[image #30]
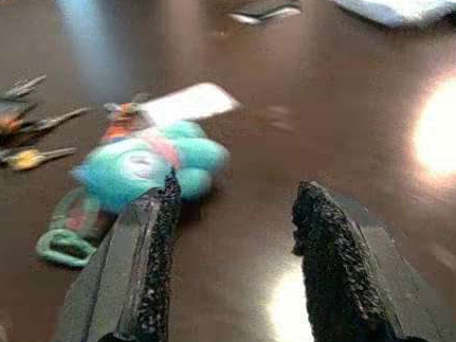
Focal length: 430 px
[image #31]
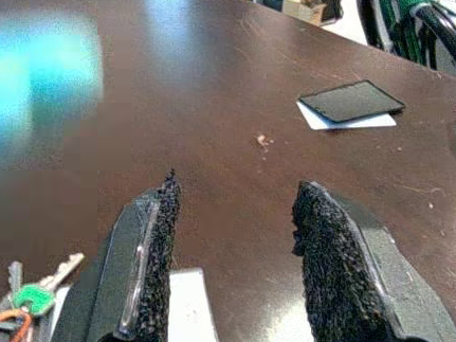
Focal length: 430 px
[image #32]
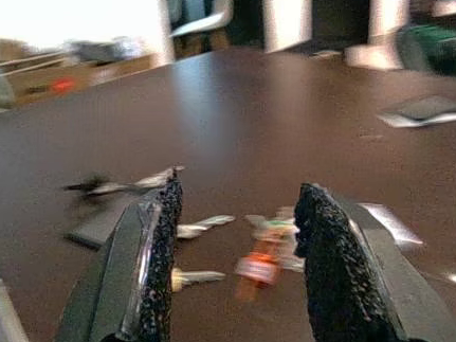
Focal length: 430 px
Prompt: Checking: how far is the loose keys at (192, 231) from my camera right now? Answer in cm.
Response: about 37.1 cm

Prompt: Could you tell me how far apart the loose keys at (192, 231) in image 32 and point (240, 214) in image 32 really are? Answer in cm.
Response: about 4.7 cm

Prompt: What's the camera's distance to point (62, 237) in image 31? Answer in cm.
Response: about 26.3 cm

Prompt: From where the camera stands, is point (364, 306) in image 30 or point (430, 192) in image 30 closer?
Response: point (364, 306) in image 30

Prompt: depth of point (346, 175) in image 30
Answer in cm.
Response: about 32.2 cm

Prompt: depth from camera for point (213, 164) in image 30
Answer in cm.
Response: about 30.8 cm

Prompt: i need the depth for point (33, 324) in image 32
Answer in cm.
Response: about 30.0 cm

